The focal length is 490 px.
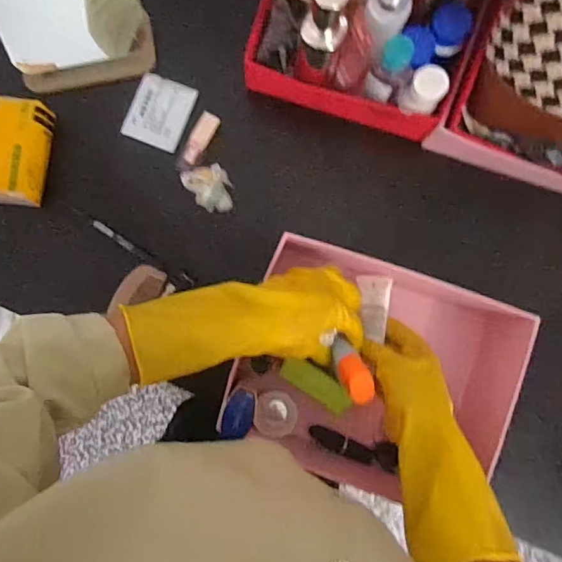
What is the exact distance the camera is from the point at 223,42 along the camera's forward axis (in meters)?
0.729

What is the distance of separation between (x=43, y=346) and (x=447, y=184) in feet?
2.017

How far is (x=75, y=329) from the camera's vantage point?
1.141 feet

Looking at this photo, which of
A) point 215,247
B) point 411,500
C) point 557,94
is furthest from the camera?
point 215,247

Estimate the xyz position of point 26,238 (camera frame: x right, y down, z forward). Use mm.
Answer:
(-332, -56, 595)

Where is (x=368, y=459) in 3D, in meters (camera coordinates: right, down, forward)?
(0.092, 0.196, 0.559)

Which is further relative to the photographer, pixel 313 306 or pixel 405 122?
pixel 405 122

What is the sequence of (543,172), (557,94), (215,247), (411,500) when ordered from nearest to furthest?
(411,500) < (557,94) < (543,172) < (215,247)

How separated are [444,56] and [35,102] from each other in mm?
470

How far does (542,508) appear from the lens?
57.9 centimetres

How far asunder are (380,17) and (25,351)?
0.450 m

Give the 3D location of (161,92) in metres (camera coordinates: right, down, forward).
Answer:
(-0.151, -0.232, 0.581)

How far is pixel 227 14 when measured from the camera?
2.314 ft

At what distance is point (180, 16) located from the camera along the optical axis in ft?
2.283

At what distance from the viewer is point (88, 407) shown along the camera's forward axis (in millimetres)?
347

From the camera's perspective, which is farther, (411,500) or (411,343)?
(411,343)

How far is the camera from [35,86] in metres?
0.591

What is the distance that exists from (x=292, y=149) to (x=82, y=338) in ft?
1.728

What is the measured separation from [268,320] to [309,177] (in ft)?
1.423

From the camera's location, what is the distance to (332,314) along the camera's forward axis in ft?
1.452

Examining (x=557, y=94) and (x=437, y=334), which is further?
(x=437, y=334)

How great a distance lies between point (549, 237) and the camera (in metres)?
0.661

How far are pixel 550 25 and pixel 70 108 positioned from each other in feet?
1.771
